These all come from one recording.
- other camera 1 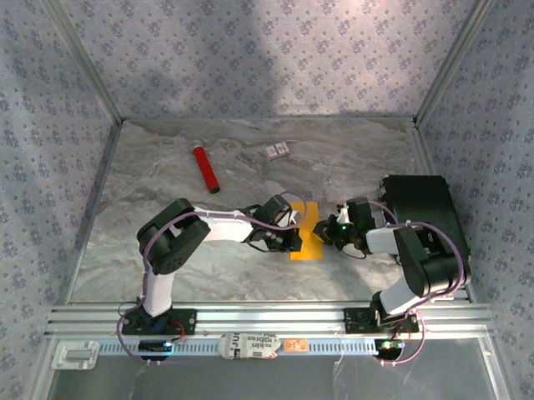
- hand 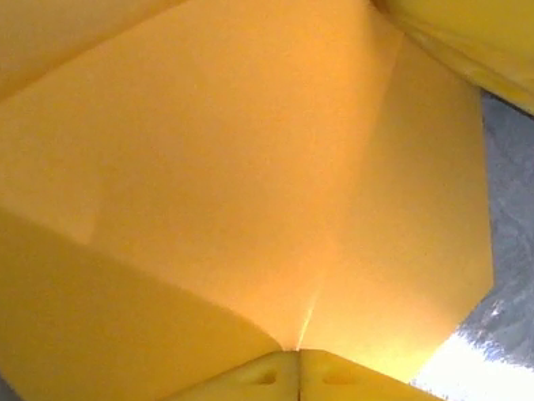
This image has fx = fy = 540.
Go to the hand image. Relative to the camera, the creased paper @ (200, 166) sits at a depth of 7 cm.
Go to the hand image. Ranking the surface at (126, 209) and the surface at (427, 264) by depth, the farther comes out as the surface at (427, 264).
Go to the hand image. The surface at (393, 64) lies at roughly 9 cm from the camera.
